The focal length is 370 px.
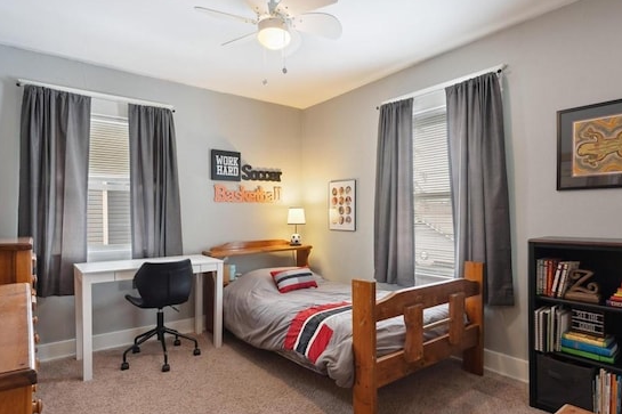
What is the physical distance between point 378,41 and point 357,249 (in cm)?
205

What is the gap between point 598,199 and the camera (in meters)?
2.26

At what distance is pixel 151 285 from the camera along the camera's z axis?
2993 millimetres

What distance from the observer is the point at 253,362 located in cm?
310

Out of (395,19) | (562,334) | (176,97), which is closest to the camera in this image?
(562,334)

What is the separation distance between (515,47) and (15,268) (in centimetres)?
338

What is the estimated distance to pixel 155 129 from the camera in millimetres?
3693

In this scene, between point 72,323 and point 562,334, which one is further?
point 72,323

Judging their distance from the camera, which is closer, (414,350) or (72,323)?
(414,350)

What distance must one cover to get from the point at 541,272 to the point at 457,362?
111 centimetres

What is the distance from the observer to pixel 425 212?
11.0ft

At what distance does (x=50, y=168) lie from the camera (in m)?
3.18

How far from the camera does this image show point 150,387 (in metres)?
2.68

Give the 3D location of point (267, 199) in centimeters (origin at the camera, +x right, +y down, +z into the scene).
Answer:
(-51, -9, 447)

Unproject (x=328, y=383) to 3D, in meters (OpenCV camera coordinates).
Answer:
(0.13, 1.28, 2.66)

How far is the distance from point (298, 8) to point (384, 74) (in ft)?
5.65

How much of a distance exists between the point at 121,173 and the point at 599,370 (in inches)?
156

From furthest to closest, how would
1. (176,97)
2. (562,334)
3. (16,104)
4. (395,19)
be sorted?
(176,97)
(16,104)
(395,19)
(562,334)

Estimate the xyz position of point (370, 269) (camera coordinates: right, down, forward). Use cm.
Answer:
(63, 66, 385)

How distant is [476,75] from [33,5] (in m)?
3.14

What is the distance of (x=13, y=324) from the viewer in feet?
3.34

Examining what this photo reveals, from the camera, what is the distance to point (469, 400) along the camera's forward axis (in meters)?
2.36

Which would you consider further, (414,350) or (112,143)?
(112,143)
